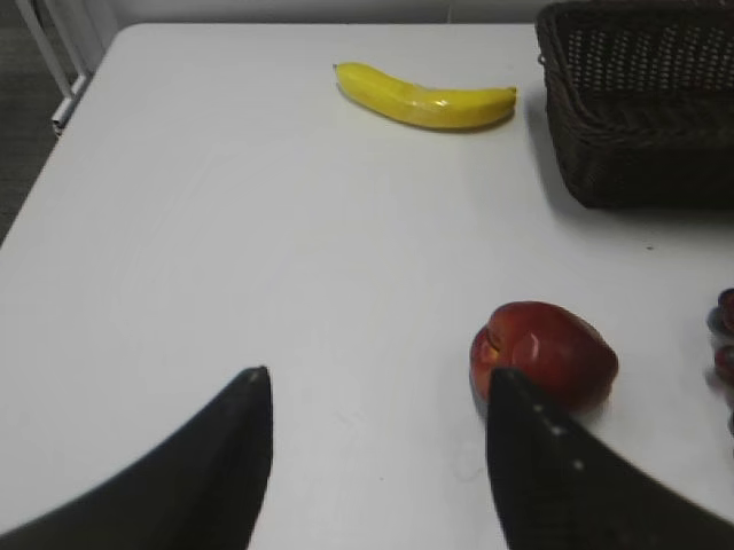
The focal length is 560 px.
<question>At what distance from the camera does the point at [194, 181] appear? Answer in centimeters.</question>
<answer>50.6 centimeters from the camera.</answer>
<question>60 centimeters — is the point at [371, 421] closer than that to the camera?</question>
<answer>Yes</answer>
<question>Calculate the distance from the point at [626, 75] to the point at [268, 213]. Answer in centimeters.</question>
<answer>About 35.5 centimeters.</answer>
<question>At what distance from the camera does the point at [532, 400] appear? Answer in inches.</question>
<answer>Approximately 4.0 inches.</answer>
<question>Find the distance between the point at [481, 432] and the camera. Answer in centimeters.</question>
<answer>36.4 centimeters from the camera.</answer>
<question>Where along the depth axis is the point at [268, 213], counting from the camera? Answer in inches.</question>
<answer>Roughly 19.0 inches.</answer>
